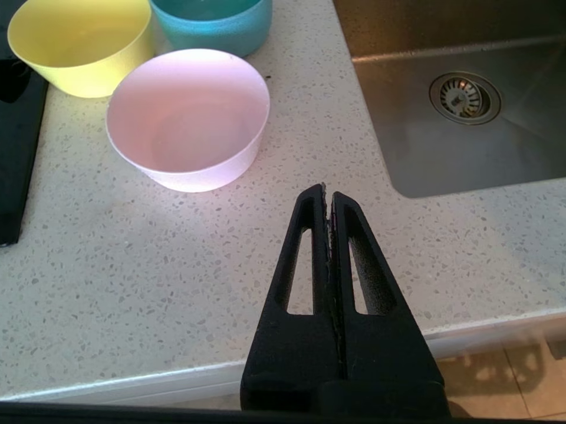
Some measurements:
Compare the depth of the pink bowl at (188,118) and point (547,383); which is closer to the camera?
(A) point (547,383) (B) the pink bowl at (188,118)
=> B
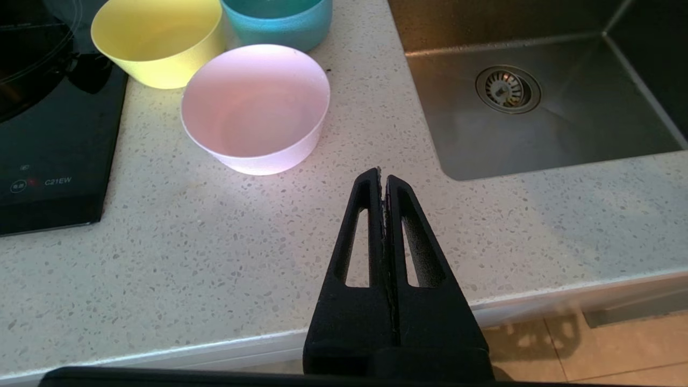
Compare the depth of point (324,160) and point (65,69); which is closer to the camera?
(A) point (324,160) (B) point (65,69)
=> A
